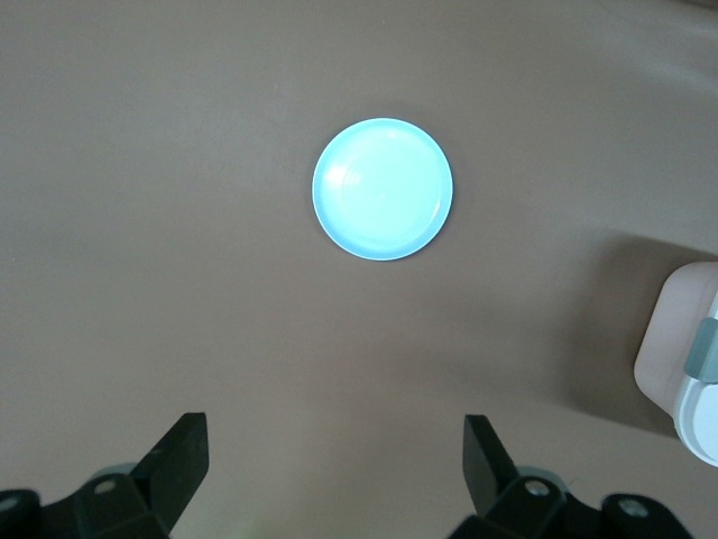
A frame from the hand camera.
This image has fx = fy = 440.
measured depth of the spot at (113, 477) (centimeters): 10.6
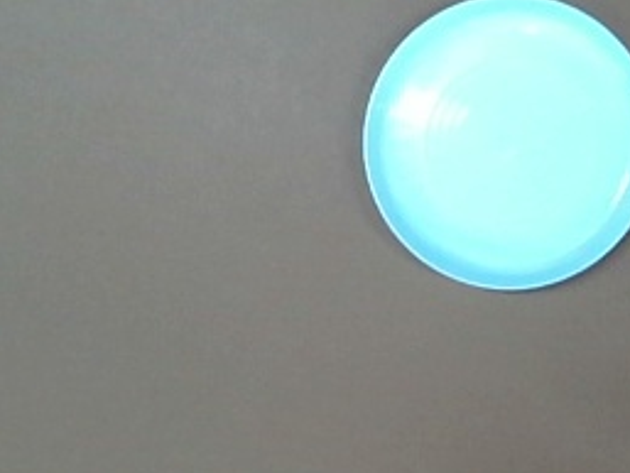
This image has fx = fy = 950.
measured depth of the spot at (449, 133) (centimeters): 61.0
